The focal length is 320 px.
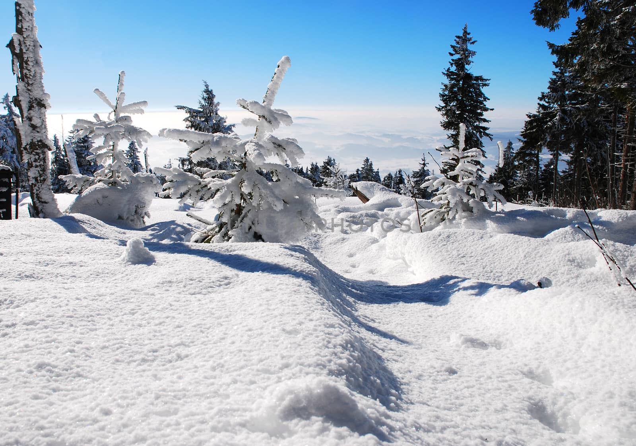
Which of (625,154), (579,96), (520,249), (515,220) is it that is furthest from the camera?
(579,96)

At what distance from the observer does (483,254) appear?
5406 millimetres

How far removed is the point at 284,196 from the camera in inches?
223

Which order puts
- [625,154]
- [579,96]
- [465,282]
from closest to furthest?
[465,282] → [625,154] → [579,96]

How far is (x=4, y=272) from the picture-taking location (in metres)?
2.79

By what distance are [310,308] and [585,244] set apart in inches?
185

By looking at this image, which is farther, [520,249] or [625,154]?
[625,154]

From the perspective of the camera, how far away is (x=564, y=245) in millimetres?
5004

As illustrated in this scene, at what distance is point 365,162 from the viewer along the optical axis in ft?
166

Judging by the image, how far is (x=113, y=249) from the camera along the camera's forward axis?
3885 mm

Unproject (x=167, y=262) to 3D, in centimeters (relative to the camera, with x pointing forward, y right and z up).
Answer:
(348, -162, -43)

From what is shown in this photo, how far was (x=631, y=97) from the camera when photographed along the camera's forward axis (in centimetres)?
698

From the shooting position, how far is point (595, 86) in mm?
8281

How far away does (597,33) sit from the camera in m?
7.42

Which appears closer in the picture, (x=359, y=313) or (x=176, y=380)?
(x=176, y=380)

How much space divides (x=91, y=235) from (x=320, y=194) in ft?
13.8

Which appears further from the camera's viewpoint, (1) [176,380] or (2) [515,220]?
(2) [515,220]

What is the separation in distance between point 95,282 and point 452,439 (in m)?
2.96

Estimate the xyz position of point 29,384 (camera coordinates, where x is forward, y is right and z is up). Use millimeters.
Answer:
(1522, -1361, -760)

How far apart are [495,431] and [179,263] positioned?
10.0ft

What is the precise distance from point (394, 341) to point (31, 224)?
607cm

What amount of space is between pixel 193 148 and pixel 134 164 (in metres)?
44.6

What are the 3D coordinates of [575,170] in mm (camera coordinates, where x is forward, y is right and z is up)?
(23438, 18703, 3793)
